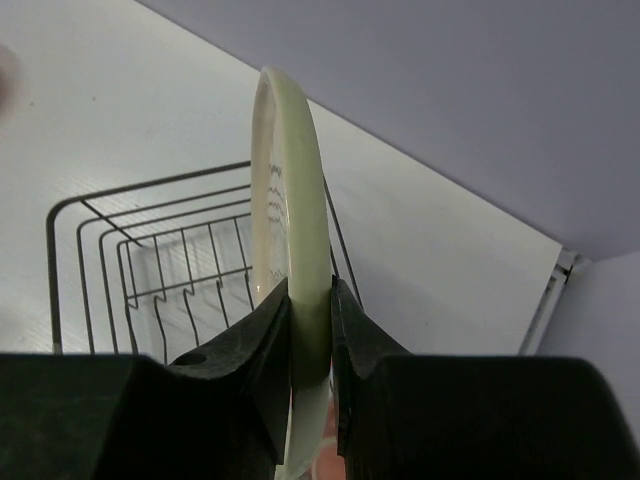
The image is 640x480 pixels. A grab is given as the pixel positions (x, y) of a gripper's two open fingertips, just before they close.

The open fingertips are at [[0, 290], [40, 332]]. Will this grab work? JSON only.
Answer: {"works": false, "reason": "misses"}

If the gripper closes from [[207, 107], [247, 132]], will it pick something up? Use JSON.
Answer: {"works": false, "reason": "finger_hits_object"}

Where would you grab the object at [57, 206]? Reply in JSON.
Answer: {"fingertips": [[93, 233], [129, 179]]}

